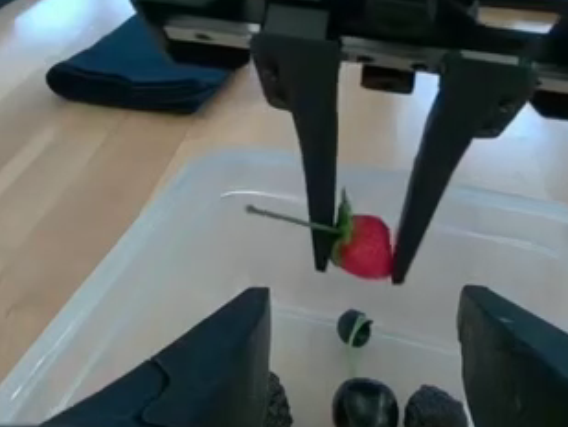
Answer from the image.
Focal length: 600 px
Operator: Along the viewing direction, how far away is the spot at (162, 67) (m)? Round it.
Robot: About 0.44 m.
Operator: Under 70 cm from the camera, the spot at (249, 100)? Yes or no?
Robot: Yes
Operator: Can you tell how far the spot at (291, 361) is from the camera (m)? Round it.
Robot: Somewhere near 0.25 m.
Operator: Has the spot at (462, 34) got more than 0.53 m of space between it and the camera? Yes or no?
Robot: No
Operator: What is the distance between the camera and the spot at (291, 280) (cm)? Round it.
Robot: The camera is 29 cm from the spot at (291, 280).
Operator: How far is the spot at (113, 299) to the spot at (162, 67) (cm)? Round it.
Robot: roughly 28 cm
